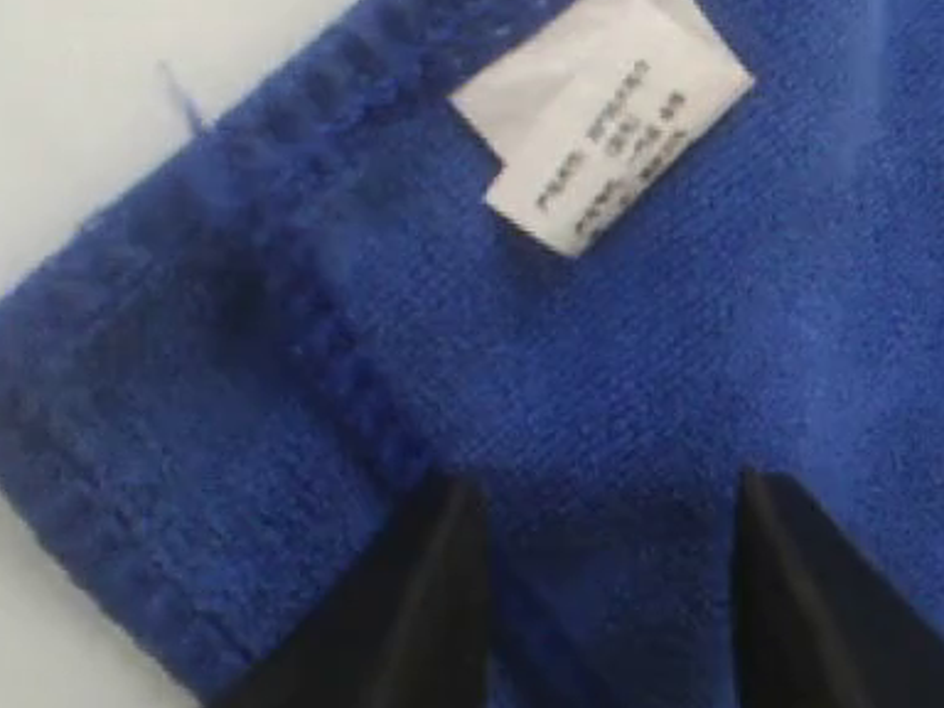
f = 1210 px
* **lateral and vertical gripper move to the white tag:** 0.0 centimetres left; 4.3 centimetres up
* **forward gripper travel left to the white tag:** 1.4 centimetres
